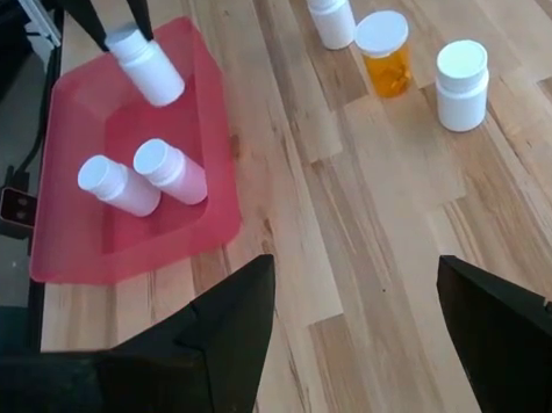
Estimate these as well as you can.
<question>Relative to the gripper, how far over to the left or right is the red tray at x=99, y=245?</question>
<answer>0.258 meters to the left</answer>
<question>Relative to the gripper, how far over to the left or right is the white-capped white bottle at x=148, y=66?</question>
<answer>0.174 meters to the left</answer>
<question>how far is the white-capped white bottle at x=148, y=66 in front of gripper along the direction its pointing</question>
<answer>around 0.267 meters</answer>
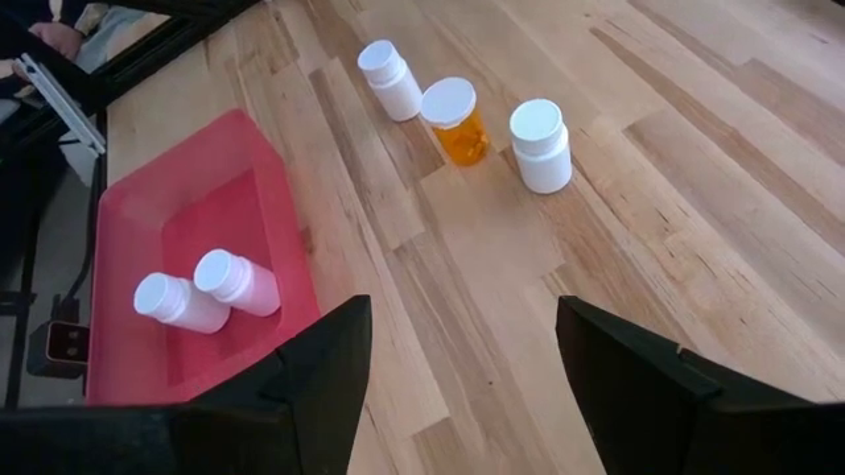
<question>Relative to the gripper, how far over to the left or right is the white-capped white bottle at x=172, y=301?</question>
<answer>0.224 meters to the left</answer>
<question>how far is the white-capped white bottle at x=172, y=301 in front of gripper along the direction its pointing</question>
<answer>around 0.213 meters</answer>
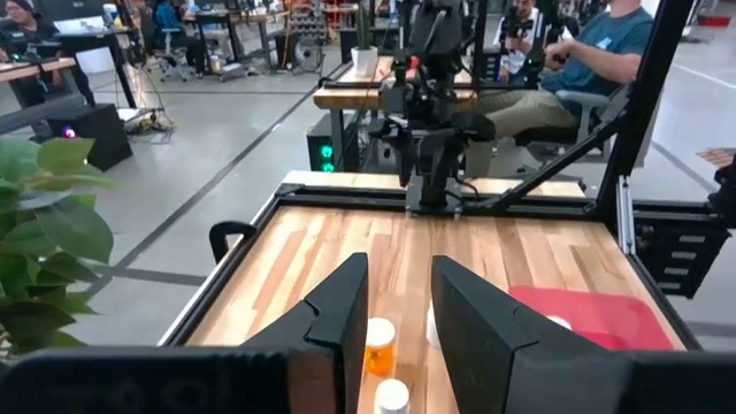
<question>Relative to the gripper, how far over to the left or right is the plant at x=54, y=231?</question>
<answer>0.155 meters to the left</answer>
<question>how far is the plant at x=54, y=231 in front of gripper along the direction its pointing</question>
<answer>around 0.058 meters</answer>
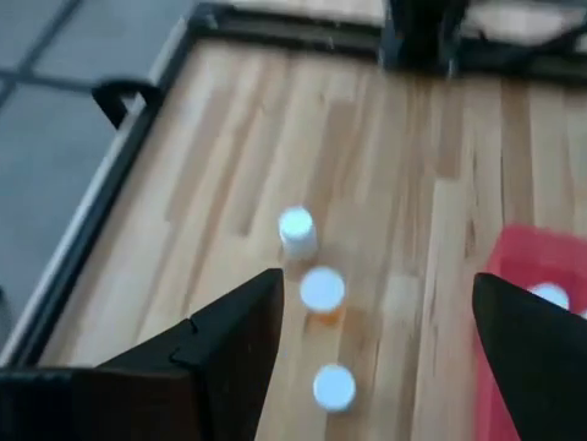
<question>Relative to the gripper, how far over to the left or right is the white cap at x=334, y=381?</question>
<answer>0.024 meters to the left</answer>
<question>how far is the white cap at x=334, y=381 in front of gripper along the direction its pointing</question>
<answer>around 0.190 meters</answer>
